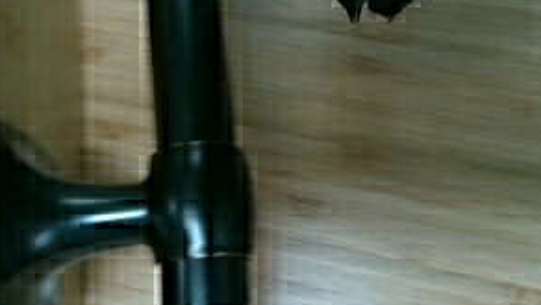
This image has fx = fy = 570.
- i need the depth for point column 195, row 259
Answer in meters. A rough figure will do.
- Approximately 0.14 meters.
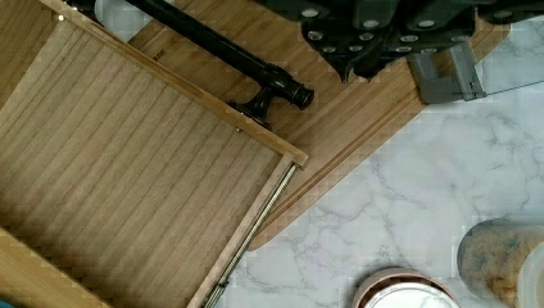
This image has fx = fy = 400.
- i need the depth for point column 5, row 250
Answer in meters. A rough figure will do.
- Approximately 0.36 meters.
